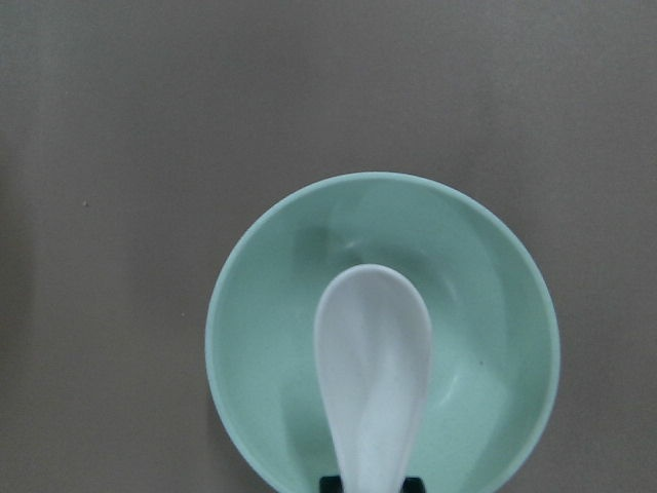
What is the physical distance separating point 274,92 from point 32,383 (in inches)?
8.20

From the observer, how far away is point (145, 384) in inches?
9.94

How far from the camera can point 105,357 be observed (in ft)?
0.843

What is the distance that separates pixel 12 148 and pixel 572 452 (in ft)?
1.108

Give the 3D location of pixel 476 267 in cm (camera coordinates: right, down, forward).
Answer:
(6.2, 1.0, 20.0)

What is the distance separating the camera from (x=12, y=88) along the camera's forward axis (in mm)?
277

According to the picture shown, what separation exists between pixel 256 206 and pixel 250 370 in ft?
0.284

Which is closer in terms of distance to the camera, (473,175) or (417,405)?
(417,405)

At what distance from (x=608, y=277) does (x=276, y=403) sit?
0.541 ft

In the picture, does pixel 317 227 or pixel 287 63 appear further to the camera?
pixel 287 63

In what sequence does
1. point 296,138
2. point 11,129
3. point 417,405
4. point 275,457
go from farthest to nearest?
point 11,129 → point 296,138 → point 275,457 → point 417,405

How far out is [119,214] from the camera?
0.262 metres

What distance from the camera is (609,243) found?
224 mm

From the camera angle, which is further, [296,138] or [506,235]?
[296,138]

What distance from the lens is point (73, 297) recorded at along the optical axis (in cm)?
26.2

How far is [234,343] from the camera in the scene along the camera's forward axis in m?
0.201

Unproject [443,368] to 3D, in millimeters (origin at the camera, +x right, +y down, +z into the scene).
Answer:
(53, 58, 222)

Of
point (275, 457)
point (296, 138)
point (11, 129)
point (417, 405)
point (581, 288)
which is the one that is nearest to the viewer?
point (417, 405)

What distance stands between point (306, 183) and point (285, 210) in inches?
2.36

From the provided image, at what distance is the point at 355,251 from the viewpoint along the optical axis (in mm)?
226

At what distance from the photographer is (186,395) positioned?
249 mm

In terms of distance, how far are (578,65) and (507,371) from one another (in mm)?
152

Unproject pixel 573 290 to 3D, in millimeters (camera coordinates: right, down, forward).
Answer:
(115, 21, 225)
